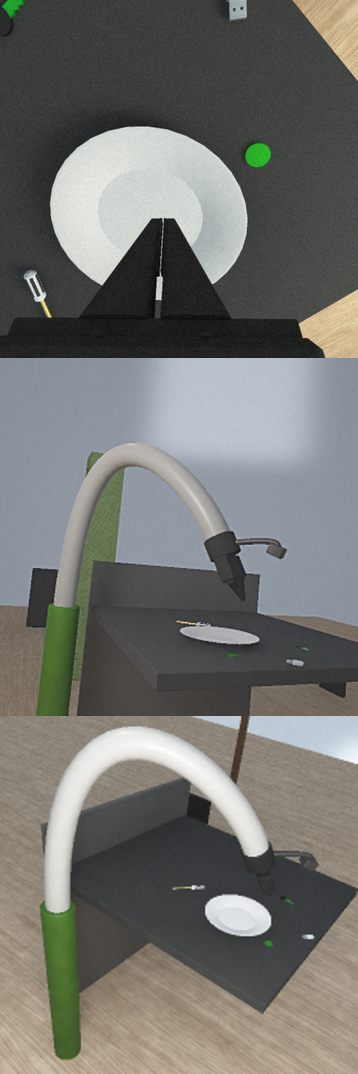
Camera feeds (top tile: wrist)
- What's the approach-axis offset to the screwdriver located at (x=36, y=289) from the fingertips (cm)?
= 2.4
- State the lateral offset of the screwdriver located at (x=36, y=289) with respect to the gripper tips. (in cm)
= left: 15.7
